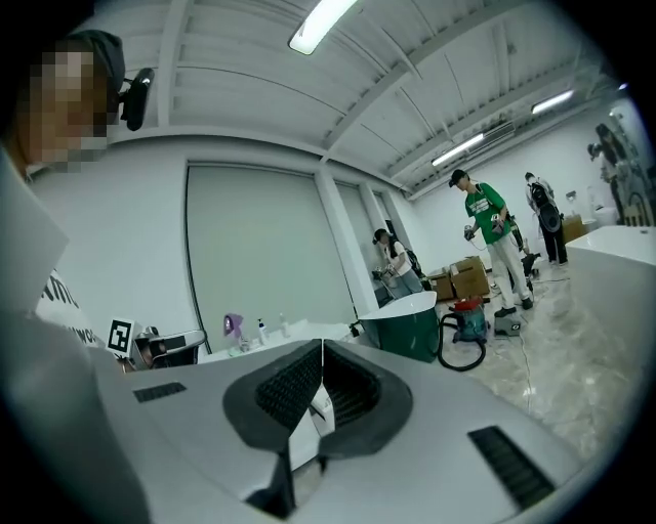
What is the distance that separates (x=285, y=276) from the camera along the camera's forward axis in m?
1.420

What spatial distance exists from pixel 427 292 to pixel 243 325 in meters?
2.070

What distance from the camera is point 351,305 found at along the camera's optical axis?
1.802 m

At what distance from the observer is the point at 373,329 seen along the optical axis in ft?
3.786

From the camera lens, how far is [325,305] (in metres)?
1.592

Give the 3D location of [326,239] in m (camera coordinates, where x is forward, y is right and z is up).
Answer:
(1.847, 0.010, 0.291)

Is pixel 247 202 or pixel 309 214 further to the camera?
pixel 309 214

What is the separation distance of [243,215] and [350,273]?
4.260 ft

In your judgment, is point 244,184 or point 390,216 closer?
point 244,184

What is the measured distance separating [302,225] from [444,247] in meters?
3.542

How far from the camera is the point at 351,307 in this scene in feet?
5.885

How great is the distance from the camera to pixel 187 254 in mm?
958

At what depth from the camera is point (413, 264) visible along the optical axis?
2.047 meters

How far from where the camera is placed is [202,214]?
109.5 cm

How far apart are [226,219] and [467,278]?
11.138 ft

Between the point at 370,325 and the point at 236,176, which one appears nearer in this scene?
the point at 370,325

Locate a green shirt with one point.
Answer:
(486, 207)

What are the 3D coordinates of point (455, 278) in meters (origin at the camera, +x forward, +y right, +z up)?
(2.194, 2.226, -0.254)
